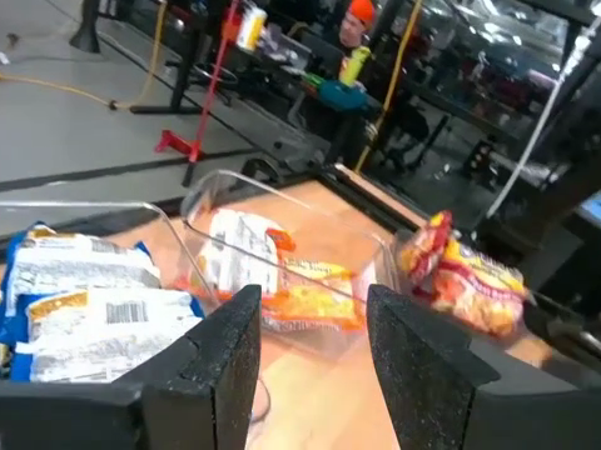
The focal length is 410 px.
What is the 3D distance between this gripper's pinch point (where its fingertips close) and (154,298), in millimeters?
215

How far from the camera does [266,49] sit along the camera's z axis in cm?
230.8

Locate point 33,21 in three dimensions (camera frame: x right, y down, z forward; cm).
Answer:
(-225.2, -171.5, 325.8)

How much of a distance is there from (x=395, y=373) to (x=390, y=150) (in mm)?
3601

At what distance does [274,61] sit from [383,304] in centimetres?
226.9

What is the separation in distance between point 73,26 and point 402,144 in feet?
10.09

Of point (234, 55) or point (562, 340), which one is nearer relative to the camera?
point (562, 340)

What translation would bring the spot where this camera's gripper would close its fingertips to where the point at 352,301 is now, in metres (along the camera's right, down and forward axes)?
(0.050, 0.060, 0.313)

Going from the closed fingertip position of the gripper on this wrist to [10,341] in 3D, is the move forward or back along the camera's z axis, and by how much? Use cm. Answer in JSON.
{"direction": "forward", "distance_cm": 14.5}

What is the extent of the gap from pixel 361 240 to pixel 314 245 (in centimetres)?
7.4

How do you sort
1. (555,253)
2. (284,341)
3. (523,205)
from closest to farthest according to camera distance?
(284,341) → (523,205) → (555,253)

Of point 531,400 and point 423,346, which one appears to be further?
point 423,346

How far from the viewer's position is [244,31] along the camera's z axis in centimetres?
225.0

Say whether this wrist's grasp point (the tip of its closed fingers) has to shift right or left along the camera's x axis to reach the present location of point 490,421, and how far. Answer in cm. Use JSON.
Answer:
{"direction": "right", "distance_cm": 2.2}

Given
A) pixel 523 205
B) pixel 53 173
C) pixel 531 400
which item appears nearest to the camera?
pixel 531 400

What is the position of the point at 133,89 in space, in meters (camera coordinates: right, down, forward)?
(-1.279, -1.038, 3.016)

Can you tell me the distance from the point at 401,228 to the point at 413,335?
76.6 cm

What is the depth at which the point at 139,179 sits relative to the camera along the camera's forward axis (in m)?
2.13

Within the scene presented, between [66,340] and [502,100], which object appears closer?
[66,340]

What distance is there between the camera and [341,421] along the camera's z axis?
0.40 metres

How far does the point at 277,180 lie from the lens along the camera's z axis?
0.76m

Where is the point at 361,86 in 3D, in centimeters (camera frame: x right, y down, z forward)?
(34.2, -79.1, 234.4)

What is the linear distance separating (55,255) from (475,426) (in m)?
0.33

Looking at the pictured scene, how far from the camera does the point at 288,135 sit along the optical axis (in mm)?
3477

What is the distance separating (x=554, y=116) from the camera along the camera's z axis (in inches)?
46.23

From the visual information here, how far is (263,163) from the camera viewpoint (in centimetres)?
76.8

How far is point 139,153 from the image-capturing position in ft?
7.69
